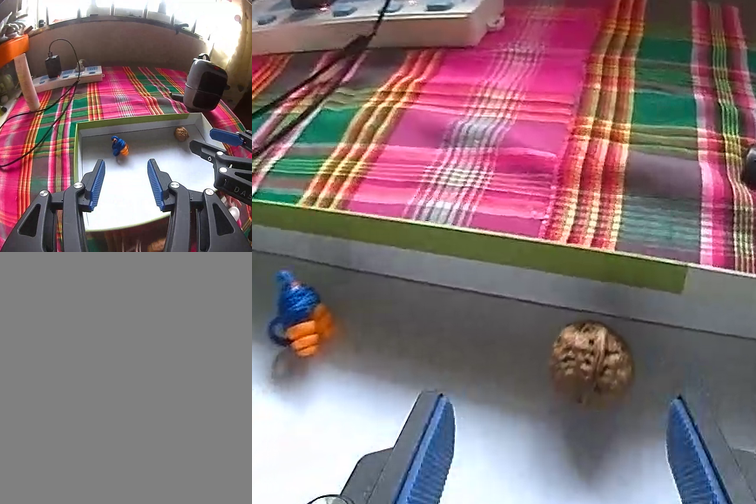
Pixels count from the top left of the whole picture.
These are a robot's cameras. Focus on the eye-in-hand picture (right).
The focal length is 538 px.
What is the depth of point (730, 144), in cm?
27.0
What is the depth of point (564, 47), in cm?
34.1
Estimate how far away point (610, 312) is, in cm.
19.7
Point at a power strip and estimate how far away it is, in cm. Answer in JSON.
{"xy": [360, 22], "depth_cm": 34.4}
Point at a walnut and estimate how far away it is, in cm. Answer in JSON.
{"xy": [590, 362], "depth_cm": 16.3}
